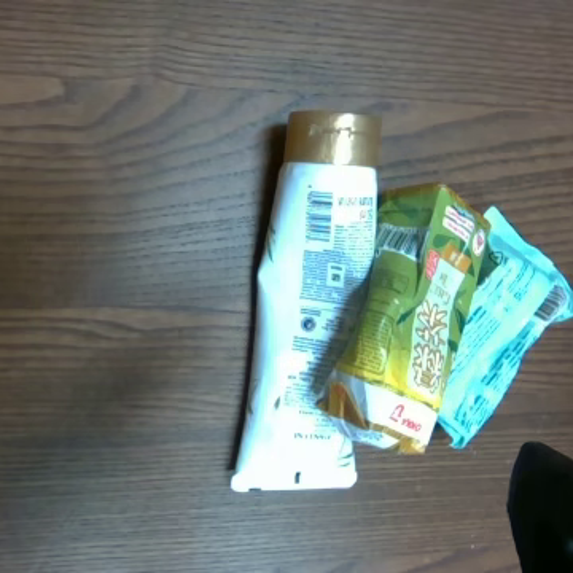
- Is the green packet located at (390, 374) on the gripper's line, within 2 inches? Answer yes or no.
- No.
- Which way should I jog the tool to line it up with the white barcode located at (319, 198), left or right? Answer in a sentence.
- Measured against the claw, the white barcode located at (319, 198) lies right.
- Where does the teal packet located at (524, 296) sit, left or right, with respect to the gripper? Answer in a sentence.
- The side of the gripper that the teal packet located at (524, 296) is on is the right.
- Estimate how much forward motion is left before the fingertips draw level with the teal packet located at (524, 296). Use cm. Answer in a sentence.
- Along the tool axis, the teal packet located at (524, 296) sits beyond the tool tip by 19.1 centimeters.
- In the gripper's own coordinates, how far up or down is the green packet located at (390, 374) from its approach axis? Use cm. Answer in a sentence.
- The up/down offset of the green packet located at (390, 374) from the tool axis, in the gripper frame, is 7.1 centimeters down.
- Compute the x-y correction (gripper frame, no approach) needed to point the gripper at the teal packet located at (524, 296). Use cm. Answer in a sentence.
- To center the teal packet located at (524, 296) on the tool axis, the gripper moves 16.7 centimeters right and 6.1 centimeters down.
